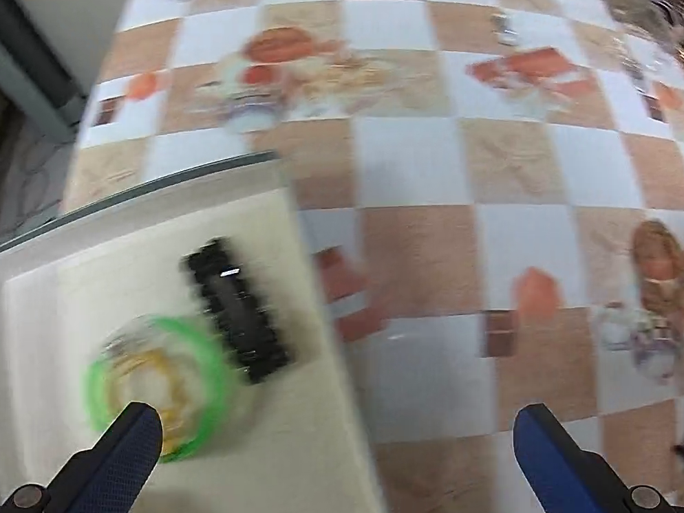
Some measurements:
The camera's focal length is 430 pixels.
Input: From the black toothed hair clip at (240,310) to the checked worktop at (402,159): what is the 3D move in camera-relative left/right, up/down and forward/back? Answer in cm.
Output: right by 8.6 cm, up by 8.7 cm and forward by 3.3 cm
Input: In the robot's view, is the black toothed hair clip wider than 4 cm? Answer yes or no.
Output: no
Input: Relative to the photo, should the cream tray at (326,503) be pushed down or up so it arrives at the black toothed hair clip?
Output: up
